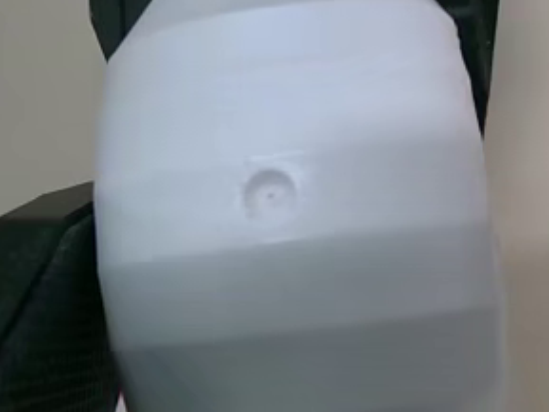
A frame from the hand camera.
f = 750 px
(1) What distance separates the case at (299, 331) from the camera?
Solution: 2.7 inches
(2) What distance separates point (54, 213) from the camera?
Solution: 3.2 inches
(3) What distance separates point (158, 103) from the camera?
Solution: 3.1 inches
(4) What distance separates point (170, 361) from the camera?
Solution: 2.9 inches
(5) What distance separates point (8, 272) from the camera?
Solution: 2.8 inches
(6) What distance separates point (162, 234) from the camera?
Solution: 2.8 inches
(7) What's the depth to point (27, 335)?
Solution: 2.7 inches
